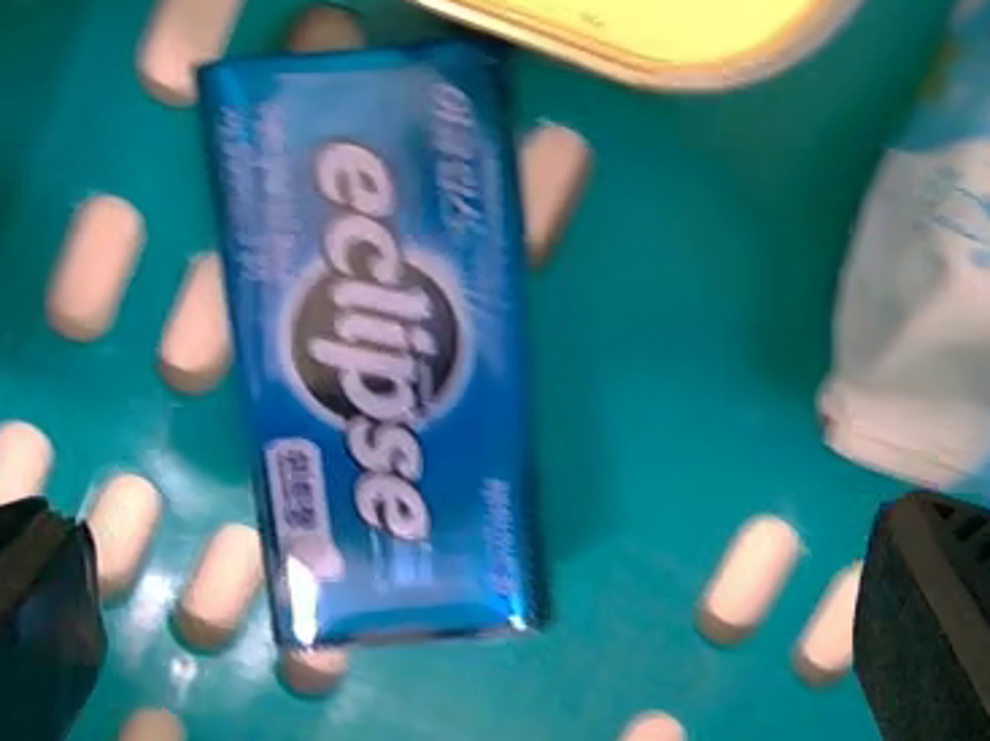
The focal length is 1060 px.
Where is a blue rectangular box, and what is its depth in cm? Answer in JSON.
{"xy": [368, 192], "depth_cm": 13.3}
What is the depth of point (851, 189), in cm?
15.4
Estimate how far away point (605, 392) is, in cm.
16.1
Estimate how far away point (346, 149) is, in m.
0.132
